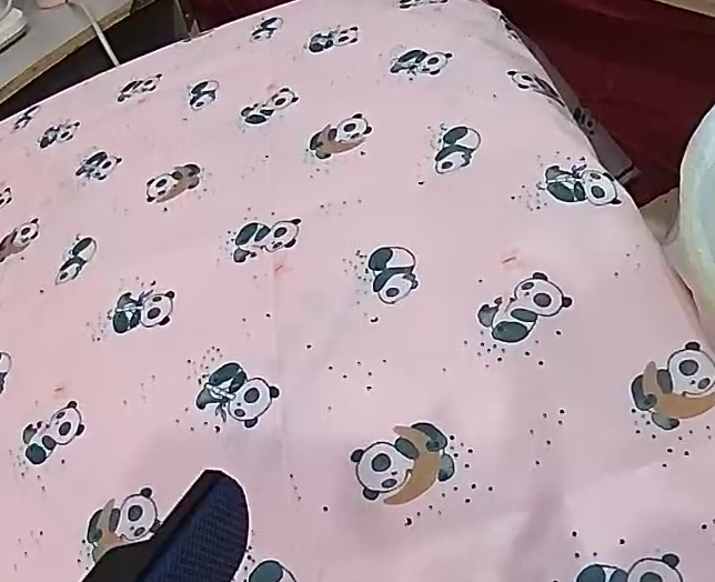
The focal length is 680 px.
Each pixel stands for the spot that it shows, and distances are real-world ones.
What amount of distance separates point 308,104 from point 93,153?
15.9 cm

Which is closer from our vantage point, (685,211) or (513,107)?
(685,211)

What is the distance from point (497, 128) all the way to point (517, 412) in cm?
16.4

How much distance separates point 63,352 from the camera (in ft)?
1.060

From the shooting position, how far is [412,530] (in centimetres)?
22.0

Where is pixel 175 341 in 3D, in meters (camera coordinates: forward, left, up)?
(0.308, 0.084, -0.023)

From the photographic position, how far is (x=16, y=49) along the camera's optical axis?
2.391 feet

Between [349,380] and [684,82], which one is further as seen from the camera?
[684,82]

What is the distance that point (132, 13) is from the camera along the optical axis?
73.6cm

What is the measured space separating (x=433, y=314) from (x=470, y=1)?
277mm

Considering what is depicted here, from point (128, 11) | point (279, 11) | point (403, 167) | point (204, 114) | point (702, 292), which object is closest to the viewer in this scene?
point (702, 292)

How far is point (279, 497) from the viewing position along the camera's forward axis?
24.2 centimetres

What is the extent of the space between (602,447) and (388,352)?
0.093 m

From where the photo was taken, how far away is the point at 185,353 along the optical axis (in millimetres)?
300

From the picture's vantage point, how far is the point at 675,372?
0.224 m

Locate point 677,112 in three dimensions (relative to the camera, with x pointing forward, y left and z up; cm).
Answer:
(54.7, -28.1, 16.1)

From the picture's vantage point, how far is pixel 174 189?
38.4 cm

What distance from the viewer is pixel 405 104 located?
0.375m

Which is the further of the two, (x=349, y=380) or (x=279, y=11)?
(x=279, y=11)

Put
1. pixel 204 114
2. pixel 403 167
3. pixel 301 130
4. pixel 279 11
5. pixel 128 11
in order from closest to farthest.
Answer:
pixel 403 167
pixel 301 130
pixel 204 114
pixel 279 11
pixel 128 11

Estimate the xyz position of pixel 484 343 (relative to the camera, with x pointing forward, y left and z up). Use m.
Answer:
(0.258, -0.048, -0.020)

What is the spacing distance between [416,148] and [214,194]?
11.5 cm

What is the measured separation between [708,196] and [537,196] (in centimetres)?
8.1
